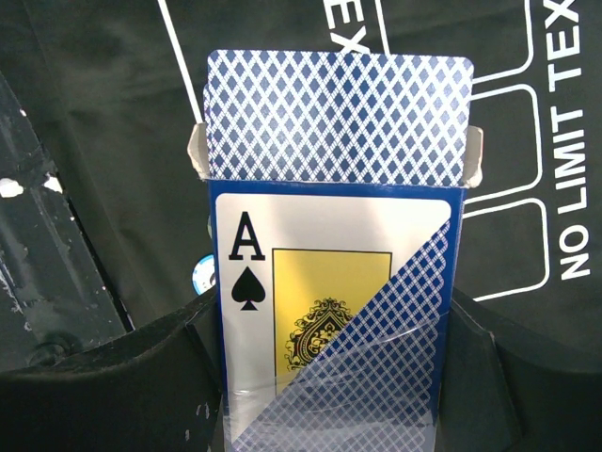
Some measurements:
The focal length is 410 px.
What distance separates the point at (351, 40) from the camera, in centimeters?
About 25.2 cm

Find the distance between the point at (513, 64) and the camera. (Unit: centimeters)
About 25.1 cm

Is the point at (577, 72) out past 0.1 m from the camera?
Yes

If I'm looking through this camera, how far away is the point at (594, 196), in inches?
About 10.8 in

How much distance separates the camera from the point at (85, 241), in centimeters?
About 30.3 cm

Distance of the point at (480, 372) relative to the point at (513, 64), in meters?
About 0.233 m

